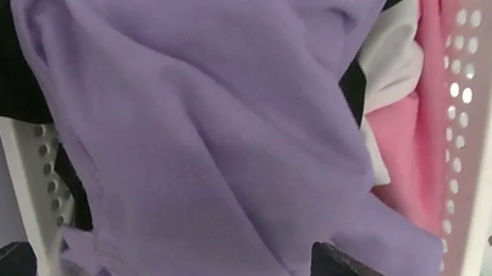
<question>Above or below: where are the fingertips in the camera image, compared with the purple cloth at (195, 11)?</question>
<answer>below</answer>
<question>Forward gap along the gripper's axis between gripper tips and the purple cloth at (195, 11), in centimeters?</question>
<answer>6.3</answer>
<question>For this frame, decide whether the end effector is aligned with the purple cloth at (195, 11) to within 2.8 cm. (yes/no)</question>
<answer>no</answer>
